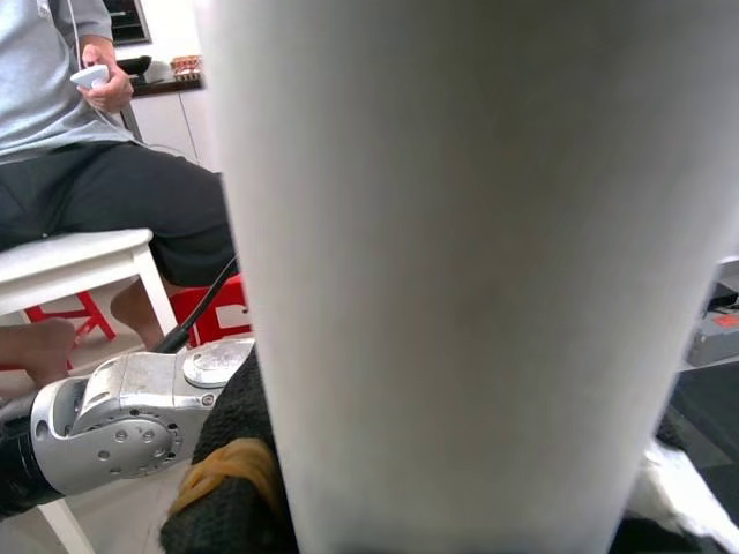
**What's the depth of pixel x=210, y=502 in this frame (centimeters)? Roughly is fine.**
7cm

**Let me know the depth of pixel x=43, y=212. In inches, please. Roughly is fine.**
35in

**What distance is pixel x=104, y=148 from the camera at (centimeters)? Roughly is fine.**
91cm

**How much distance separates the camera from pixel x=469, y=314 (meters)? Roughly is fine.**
0.06m

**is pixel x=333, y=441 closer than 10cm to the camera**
yes

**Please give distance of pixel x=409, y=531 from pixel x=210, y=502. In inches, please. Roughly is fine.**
1in

